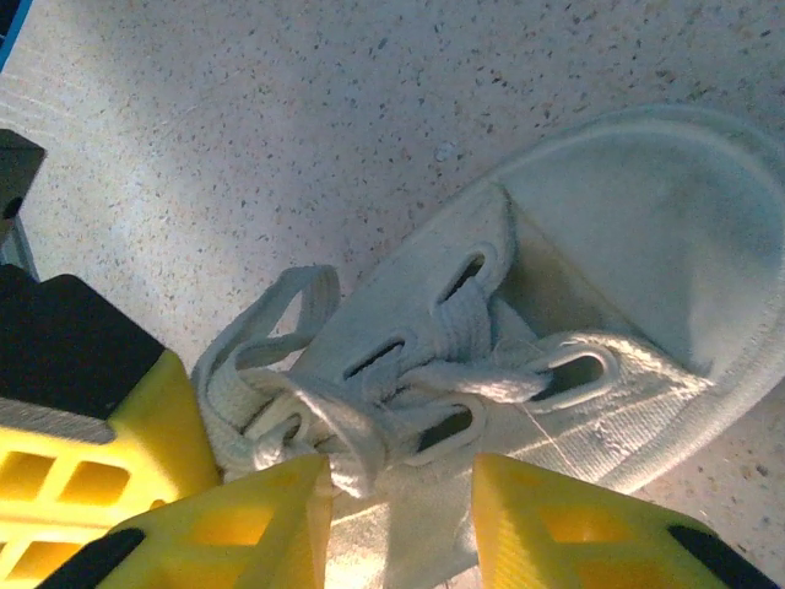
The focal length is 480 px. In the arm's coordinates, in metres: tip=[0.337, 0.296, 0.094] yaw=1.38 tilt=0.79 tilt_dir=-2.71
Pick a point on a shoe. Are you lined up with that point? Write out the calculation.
Shoe: pixel (579, 322)
Where the gripper would land if it went straight down: (448, 460)
Error right in the image ≈ 0.030 m
Error up in the image ≈ 0.031 m
Image right, in the arm's axes = (cos(yaw), sin(yaw)) = (cos(1.38), sin(1.38)) = (0.190, 0.982)
Image up, in the arm's axes = (-sin(yaw), cos(yaw)) = (-0.982, 0.190)
Move = error right · image right + error up · image up = 0.030 · (0.190, 0.982) + 0.031 · (-0.982, 0.190) = (-0.025, 0.035) m
Target = tip + move = (0.337, 0.296) + (-0.025, 0.035) = (0.312, 0.331) m
Distance to move = √((-0.025)² + 0.035²) = 0.043 m
Lined up (within 0.02 m)? 0.043 ≥ 0.02, so no
